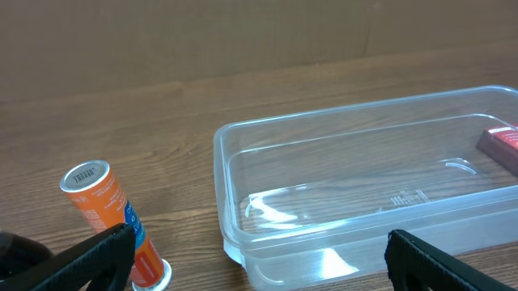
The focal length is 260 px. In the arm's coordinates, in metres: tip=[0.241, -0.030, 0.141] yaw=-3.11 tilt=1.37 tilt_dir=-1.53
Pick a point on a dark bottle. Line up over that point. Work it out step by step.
Dark bottle: pixel (24, 253)
Spot straight below the gripper: below the picture
Error right in the picture ≈ -0.176 m
Error up in the picture ≈ 0.048 m
Picture right, in the arm's axes = (cos(yaw), sin(yaw)) = (cos(-3.11), sin(-3.11)) = (-1.000, -0.032)
Picture up, in the arm's axes = (-sin(yaw), cos(yaw)) = (0.032, -1.000)
Move = error right × picture right + error up × picture up = -0.176 × (-1.000, -0.032) + 0.048 × (0.032, -1.000) = (0.178, -0.042) m
New position = tip + move = (0.241, -0.030) + (0.178, -0.042) = (0.419, -0.072) m
Length of the move = √(0.178² + (-0.042)²) = 0.183 m
Already lined up (within 0.02 m)? 0.183 ≥ 0.02, so no
